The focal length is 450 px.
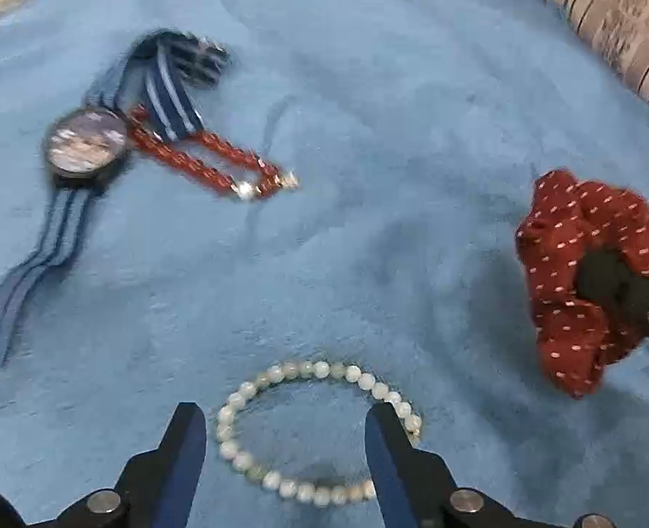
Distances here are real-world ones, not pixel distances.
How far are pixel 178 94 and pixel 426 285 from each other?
5.41 inches

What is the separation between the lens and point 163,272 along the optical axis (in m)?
0.16

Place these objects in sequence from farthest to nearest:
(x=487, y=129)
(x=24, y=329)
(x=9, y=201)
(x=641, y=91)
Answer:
(x=641, y=91)
(x=487, y=129)
(x=9, y=201)
(x=24, y=329)

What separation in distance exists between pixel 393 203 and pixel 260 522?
0.14m

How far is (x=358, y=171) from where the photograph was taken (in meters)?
0.21

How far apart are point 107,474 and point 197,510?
30 millimetres

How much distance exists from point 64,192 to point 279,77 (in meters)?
0.12

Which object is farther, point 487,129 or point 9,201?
point 487,129

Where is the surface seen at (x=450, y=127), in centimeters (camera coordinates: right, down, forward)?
(7.3, -7.9, 24.5)

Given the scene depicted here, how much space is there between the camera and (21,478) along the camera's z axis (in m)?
0.10

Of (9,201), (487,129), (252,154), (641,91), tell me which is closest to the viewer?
(9,201)

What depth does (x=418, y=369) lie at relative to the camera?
0.531ft

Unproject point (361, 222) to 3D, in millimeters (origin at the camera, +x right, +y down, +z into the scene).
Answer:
(16, -18, 192)

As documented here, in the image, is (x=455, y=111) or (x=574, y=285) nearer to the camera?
(x=574, y=285)

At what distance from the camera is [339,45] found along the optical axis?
260mm

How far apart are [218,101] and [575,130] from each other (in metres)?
0.26

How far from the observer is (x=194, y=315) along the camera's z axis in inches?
5.91

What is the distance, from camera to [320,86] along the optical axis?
0.23 m

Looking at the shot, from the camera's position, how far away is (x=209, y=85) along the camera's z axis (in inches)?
8.14

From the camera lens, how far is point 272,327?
156mm

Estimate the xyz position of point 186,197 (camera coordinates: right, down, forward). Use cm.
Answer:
(-5.5, -2.8, 17.5)

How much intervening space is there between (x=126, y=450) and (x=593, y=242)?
177mm
